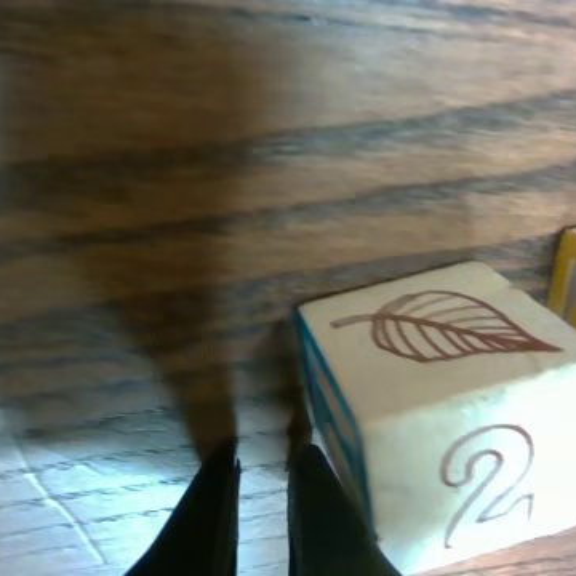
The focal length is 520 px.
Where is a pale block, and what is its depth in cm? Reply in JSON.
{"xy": [456, 381], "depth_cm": 6.1}
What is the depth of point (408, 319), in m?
0.073
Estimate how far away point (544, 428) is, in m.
0.061
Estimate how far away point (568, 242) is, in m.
0.083
